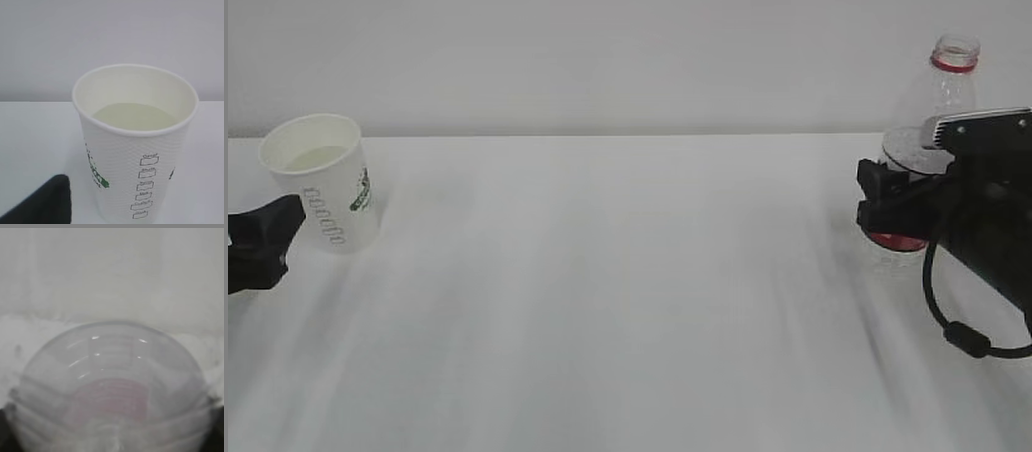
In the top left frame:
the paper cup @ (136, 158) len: 12 centimetres
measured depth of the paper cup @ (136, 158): 18 centimetres
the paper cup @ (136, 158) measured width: 7 centimetres
